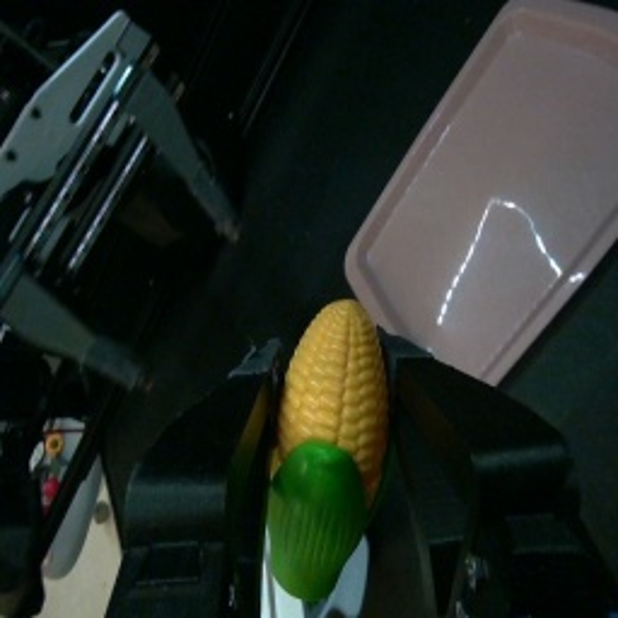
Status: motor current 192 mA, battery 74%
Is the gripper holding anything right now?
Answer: Yes, it is holding a toy ear of corn between its jaws.
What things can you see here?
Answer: Toy corn, pink tray, black gripper jaws, metal frame
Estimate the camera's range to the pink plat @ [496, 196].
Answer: 0.265 m
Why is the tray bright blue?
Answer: It isn't blue; the tray is pink.
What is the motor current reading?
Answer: The motor current is 192 mA.
